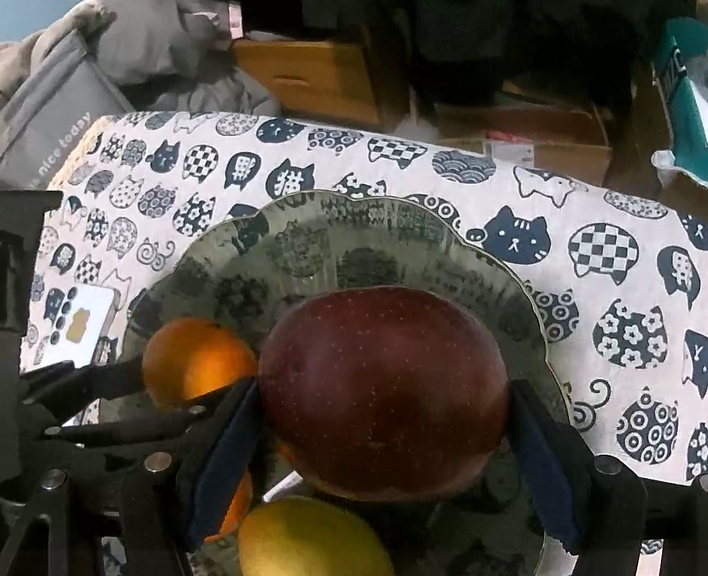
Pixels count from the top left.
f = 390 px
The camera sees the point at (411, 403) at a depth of 83 mm.
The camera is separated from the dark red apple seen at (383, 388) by 84 mm.
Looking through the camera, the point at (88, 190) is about 342 mm away.
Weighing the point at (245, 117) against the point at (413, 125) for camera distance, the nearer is the point at (245, 117).
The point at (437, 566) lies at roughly 149 mm from the camera.
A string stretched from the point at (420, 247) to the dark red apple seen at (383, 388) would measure 152 mm.
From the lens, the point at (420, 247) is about 225 mm away.
